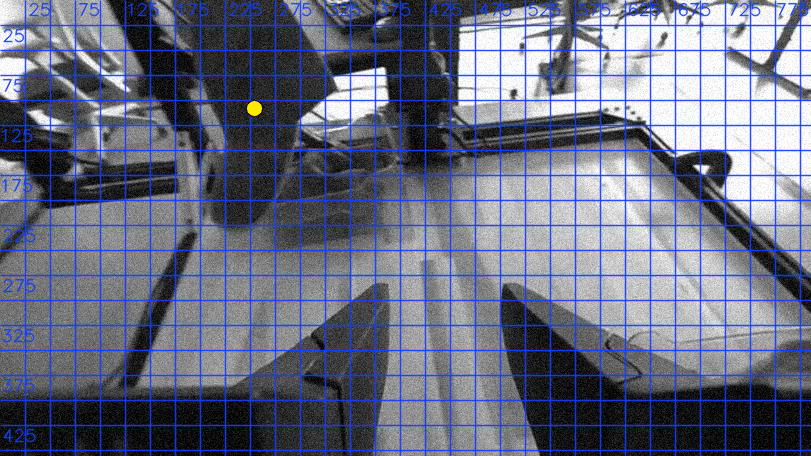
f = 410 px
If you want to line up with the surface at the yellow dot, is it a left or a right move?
Relative to the end effector, the surface at the yellow dot falls on the left.
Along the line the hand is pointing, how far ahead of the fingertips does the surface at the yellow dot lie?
To be level with the surface at the yellow dot, the gripper must still advance 0.278 meters.
